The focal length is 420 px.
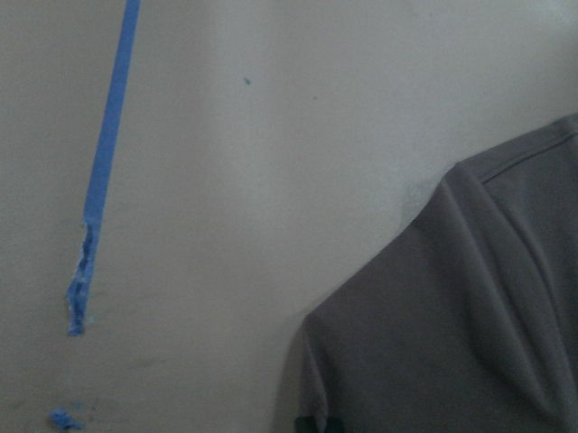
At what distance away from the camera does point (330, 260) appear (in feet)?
0.699

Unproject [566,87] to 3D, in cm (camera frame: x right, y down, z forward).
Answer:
(19.0, -9.0, 28.7)

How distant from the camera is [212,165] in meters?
0.235

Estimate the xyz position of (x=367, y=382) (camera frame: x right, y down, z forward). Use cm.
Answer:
(3.4, 7.2, 18.3)

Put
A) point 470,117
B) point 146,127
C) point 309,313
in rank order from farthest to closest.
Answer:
1. point 470,117
2. point 146,127
3. point 309,313

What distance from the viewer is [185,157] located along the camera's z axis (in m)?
0.236

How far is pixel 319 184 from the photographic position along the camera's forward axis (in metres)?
0.234

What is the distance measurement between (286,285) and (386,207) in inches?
2.84

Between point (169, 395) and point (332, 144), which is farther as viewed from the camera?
point (332, 144)

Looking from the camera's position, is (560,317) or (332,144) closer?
(560,317)

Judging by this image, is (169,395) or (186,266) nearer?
(169,395)

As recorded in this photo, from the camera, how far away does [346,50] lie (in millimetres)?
288

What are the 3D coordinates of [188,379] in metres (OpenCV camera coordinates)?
(-0.044, 0.069, 0.182)

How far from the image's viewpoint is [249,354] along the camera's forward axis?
0.188 meters

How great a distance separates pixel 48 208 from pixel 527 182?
0.265 meters

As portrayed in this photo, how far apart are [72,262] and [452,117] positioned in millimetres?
233

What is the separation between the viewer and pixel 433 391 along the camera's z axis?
18.5 cm

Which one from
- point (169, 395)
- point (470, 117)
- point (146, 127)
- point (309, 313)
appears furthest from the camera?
point (470, 117)

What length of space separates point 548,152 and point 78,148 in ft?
0.912

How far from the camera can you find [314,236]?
21.8 centimetres

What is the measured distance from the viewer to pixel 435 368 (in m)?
0.190

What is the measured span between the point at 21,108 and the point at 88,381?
0.541ft

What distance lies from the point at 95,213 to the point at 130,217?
0.059ft
